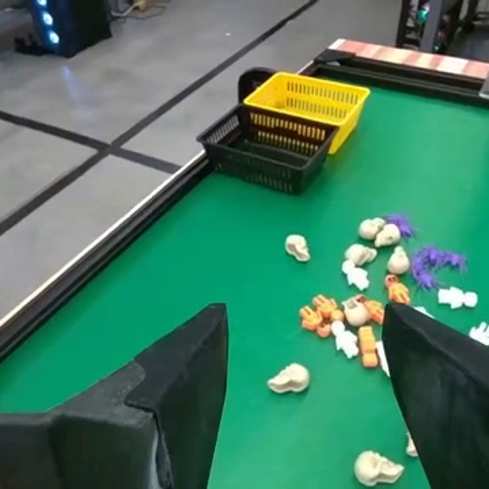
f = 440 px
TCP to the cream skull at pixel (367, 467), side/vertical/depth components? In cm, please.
right: 6.1, then down: 19.4, then forward: 13.9
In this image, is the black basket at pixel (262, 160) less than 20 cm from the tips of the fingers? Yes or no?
no
